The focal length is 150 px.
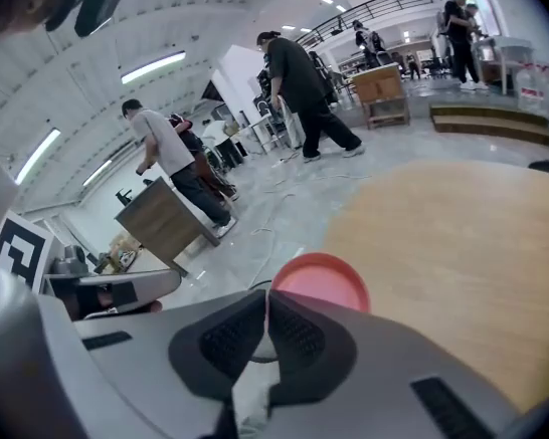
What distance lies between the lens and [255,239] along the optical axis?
1091mm

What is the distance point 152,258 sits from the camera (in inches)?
75.69

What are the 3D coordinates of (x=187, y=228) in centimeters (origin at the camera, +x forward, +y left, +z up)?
(108.0, 67.4, -7.2)

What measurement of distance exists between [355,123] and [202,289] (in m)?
2.857

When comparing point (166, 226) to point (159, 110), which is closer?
point (166, 226)

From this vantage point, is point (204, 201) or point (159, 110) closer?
point (204, 201)

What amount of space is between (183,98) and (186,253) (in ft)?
15.669

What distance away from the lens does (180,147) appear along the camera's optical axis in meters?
1.061

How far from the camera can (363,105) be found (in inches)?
59.36

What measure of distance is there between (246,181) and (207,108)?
4.223m

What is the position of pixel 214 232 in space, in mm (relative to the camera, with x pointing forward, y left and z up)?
(1446, 593, -132)

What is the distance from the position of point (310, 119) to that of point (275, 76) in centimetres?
52.1

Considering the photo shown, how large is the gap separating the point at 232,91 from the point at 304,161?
8.863ft

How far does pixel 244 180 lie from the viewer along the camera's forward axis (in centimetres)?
242.9

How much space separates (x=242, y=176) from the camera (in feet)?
8.852

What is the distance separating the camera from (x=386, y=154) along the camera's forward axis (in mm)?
1112

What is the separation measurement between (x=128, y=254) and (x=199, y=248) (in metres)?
2.913

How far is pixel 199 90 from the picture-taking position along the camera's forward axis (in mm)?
3410

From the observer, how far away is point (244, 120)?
3.511m

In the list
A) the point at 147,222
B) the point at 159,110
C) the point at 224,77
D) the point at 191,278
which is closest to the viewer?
the point at 147,222

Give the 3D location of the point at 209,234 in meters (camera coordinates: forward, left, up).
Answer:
(1.209, 0.542, -0.128)

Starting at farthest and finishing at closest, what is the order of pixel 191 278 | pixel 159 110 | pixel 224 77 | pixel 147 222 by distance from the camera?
pixel 159 110
pixel 224 77
pixel 191 278
pixel 147 222

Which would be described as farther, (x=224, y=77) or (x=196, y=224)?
(x=224, y=77)
